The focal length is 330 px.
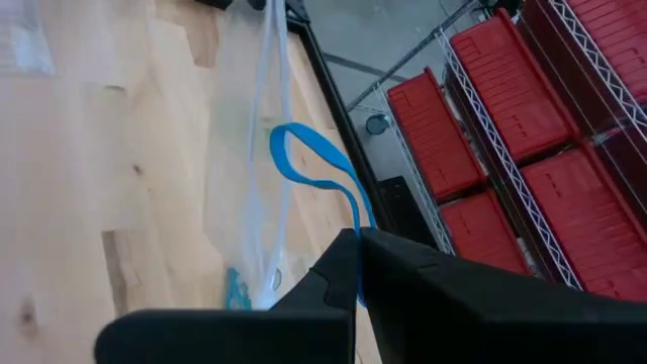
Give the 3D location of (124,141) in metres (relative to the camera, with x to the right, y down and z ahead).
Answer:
(-0.198, -0.042, 0.321)

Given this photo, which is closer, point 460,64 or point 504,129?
point 504,129

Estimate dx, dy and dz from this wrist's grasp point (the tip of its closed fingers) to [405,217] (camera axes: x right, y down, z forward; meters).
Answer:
(0.194, 0.068, 0.723)

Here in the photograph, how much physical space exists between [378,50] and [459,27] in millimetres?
1453

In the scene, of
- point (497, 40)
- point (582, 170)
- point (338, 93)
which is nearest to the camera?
point (338, 93)

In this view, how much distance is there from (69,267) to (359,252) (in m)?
0.271

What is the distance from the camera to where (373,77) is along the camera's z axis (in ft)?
7.743

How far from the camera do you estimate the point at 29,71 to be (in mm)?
294

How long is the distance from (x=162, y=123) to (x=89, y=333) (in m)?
0.210

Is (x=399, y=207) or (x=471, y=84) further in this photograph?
(x=471, y=84)

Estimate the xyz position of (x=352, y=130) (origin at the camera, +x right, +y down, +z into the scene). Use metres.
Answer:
(0.046, -0.090, 0.558)

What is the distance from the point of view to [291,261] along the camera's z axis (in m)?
0.385

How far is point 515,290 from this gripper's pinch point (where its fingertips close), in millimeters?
63

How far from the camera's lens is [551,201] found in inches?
41.68

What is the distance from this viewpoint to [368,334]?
0.413 m

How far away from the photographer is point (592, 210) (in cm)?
101.9

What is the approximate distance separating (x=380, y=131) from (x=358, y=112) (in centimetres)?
17.8

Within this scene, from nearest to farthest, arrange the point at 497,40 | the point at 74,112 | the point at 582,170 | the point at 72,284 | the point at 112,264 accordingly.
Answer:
the point at 72,284 → the point at 112,264 → the point at 74,112 → the point at 582,170 → the point at 497,40

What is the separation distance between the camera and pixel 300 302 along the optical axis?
6.1 centimetres

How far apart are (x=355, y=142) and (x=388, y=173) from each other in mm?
1388

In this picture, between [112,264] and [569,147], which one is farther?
[569,147]

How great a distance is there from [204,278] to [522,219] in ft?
3.859

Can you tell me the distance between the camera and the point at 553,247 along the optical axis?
41.41 inches

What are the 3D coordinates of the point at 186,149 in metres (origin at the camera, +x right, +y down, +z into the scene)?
(-0.154, -0.038, 0.361)

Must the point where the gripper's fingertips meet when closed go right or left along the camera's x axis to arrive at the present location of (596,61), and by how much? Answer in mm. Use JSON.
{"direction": "right", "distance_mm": 768}

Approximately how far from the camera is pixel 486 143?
1183 millimetres

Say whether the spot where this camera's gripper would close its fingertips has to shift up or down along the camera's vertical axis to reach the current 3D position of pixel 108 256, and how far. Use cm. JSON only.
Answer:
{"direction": "down", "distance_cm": 4.2}
